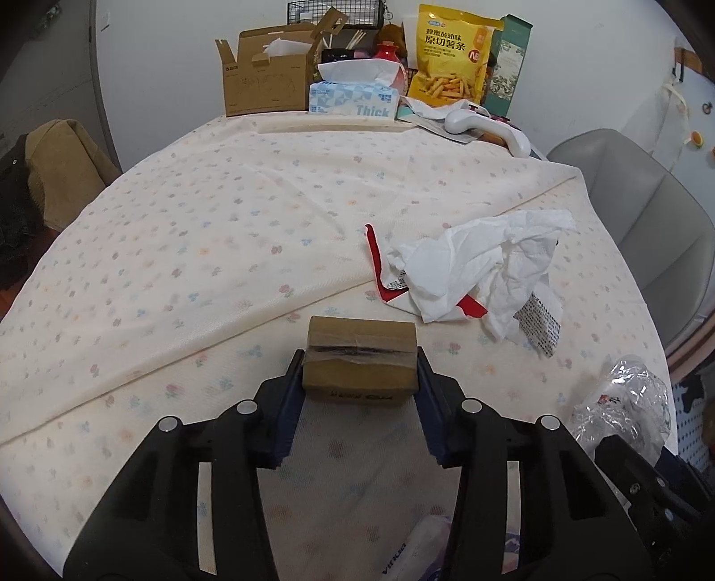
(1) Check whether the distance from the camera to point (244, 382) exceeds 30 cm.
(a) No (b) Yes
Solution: a
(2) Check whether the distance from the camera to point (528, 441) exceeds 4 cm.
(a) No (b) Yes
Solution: b
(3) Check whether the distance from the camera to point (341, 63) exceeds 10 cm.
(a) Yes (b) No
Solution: a
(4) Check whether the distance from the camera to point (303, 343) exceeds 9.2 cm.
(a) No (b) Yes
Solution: b
